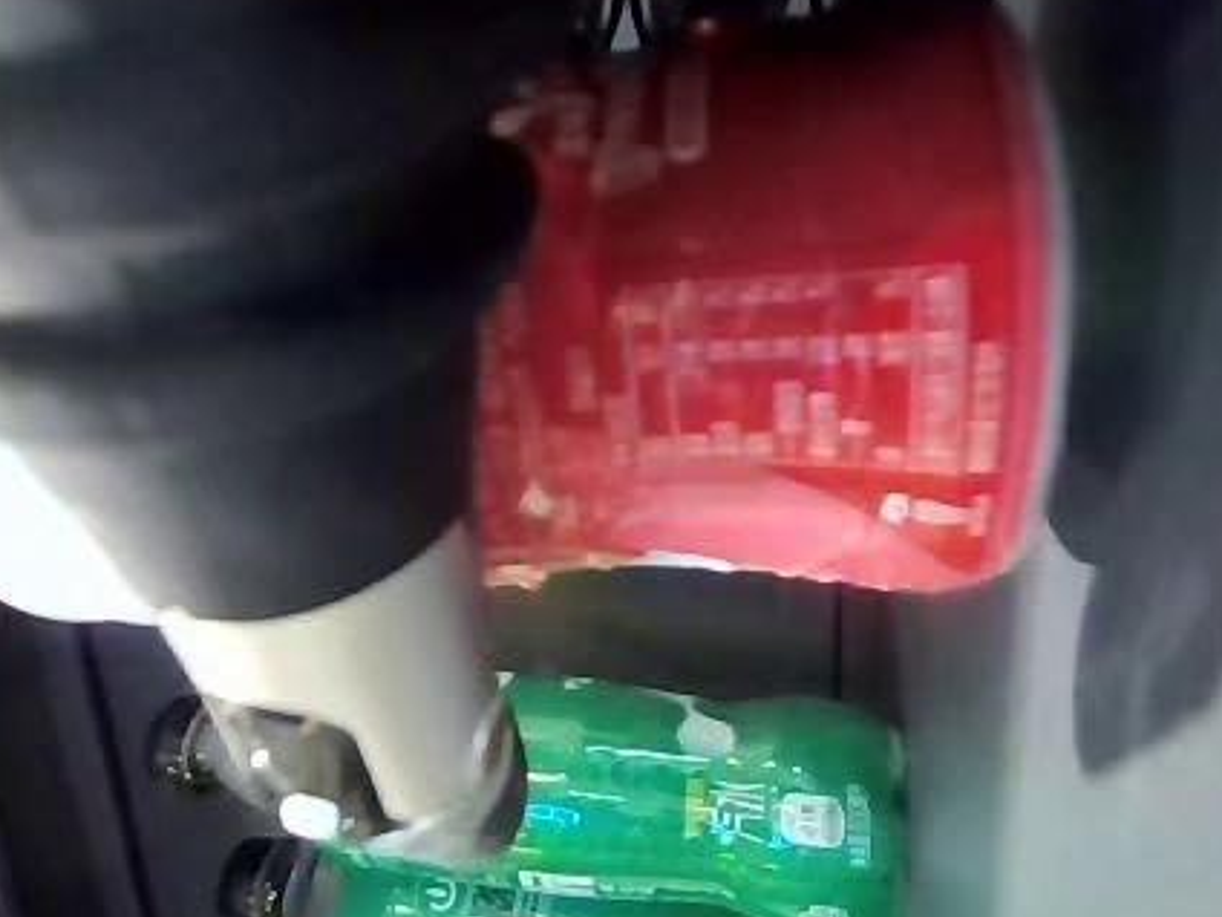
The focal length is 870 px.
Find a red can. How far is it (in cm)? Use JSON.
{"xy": [779, 333], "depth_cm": 8.0}
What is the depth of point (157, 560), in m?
0.067
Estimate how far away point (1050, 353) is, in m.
0.077
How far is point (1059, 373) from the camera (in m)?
0.080
